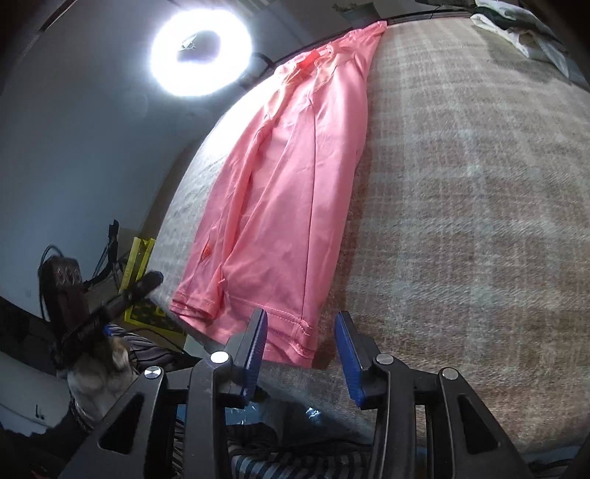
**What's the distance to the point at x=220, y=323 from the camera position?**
Around 0.208 meters.

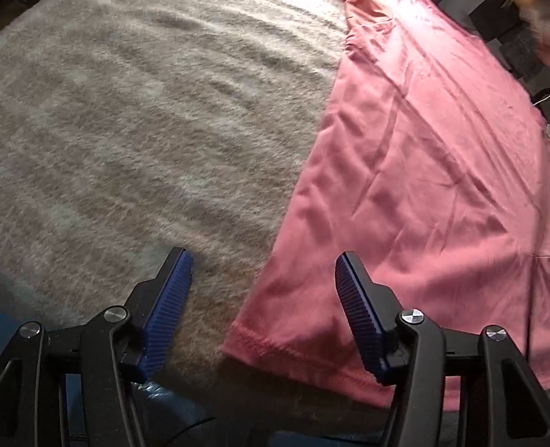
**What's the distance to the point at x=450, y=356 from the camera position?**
Around 0.070 meters.

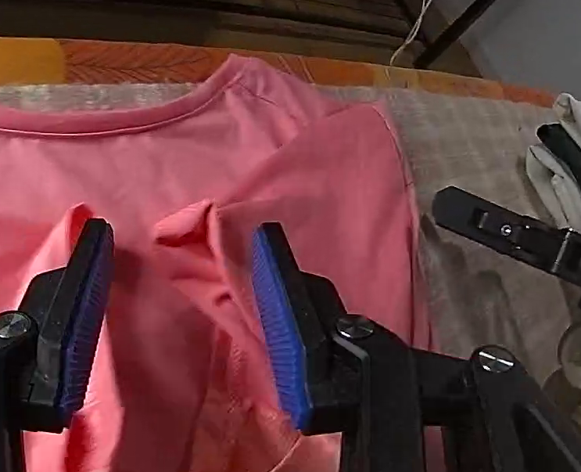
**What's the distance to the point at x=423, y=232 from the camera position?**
Around 0.257 meters.

